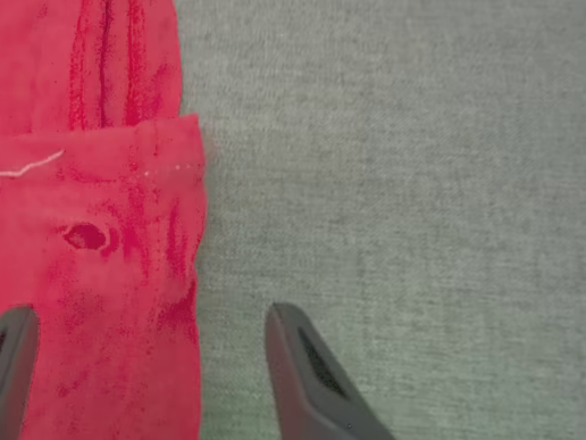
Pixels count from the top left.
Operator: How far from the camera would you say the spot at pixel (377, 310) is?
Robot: ~0.154m
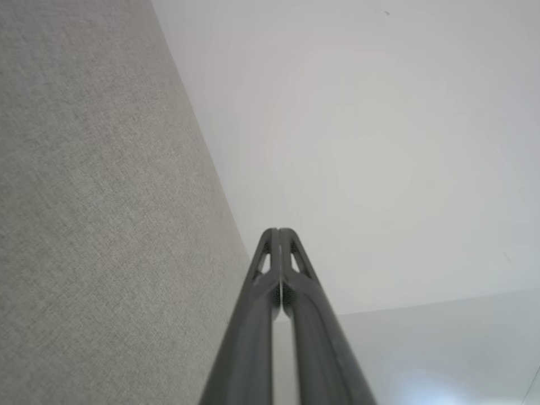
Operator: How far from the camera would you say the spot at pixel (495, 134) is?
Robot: ~0.499m
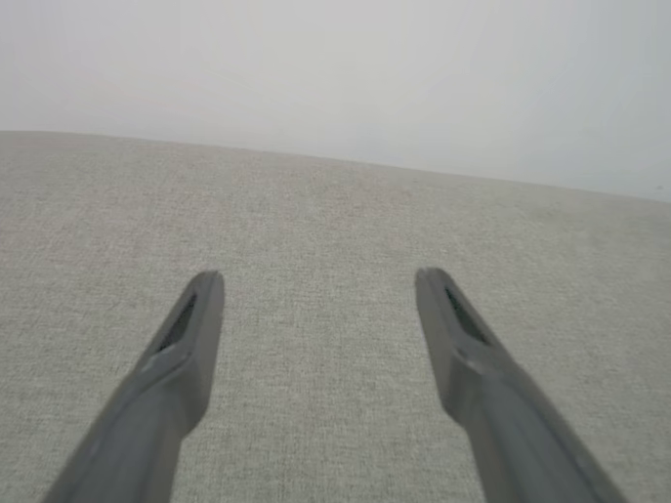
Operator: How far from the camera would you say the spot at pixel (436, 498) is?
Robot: ~0.209m
